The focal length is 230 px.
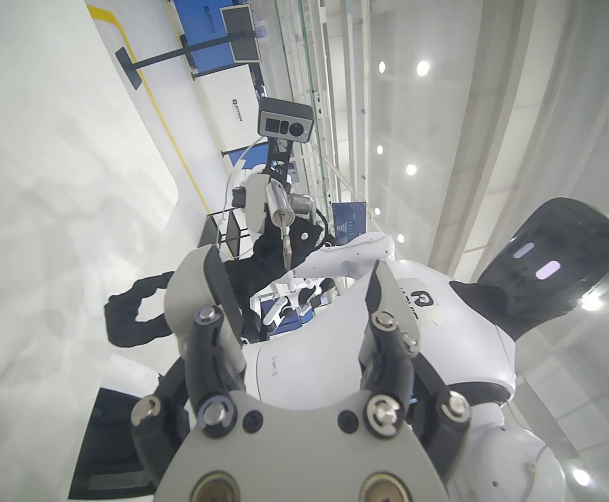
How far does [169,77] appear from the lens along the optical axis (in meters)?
2.642

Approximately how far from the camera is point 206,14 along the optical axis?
110.86 inches

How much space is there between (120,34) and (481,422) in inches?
124.00

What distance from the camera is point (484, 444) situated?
0.871 feet

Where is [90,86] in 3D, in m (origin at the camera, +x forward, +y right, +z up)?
(0.373, -0.382, 0.318)

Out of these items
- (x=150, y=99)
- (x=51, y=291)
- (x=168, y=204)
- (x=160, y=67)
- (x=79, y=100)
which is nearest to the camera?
(x=51, y=291)

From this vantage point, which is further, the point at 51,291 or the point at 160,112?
the point at 160,112

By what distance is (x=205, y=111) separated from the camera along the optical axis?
3.775 meters

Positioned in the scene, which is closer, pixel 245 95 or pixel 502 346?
pixel 502 346

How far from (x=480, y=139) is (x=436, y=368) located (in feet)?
16.421

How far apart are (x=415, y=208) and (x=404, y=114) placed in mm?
1988

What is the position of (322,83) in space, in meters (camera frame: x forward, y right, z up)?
(4.967, 0.476, 4.015)

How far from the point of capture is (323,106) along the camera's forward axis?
5.271m

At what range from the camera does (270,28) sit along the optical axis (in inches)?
169.16

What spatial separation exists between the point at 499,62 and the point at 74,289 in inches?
201.00

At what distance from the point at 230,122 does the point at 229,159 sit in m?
0.603

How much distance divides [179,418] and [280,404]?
0.387 m

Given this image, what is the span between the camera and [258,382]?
1.418 feet

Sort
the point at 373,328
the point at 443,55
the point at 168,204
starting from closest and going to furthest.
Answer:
the point at 373,328
the point at 168,204
the point at 443,55

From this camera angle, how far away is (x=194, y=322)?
0.083m

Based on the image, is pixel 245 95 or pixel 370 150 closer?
pixel 245 95

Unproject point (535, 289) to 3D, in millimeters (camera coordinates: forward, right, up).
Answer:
(357, 395, -46)

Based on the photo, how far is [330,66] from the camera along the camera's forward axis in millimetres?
4672
